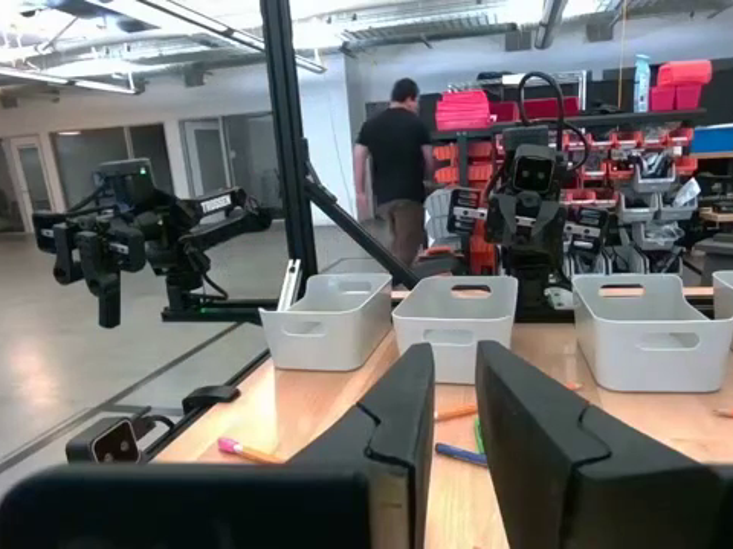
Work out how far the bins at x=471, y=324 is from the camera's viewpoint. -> That's 53.1 centimeters.
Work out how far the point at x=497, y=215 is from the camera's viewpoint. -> That's 56.7 centimeters.
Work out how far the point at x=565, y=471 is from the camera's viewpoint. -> That's 5.7 centimeters.
